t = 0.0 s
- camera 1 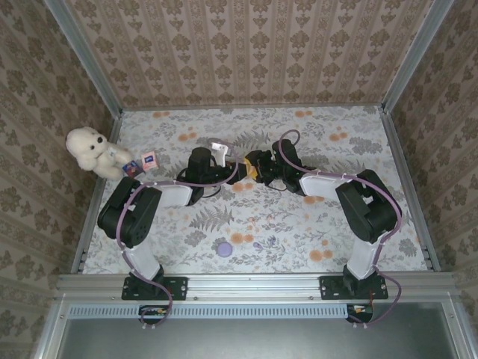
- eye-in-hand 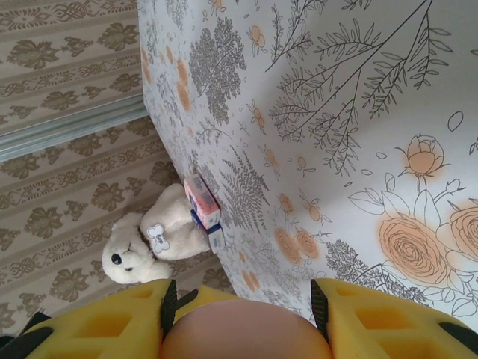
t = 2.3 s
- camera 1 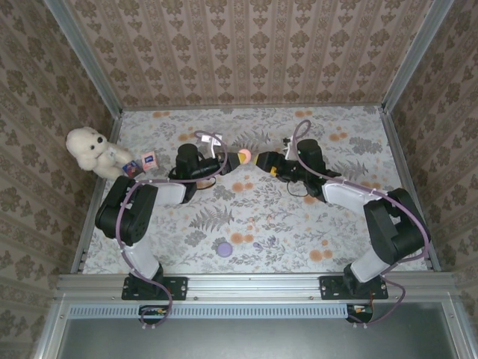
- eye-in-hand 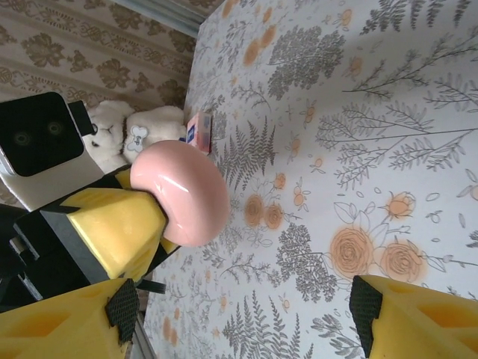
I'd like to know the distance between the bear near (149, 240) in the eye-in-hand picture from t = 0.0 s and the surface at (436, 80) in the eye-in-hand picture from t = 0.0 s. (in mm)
536 millimeters
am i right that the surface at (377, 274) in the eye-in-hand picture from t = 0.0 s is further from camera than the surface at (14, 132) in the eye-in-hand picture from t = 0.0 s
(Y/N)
N
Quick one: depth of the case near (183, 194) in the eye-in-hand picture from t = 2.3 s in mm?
112 millimeters
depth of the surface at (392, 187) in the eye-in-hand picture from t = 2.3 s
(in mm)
212 millimeters
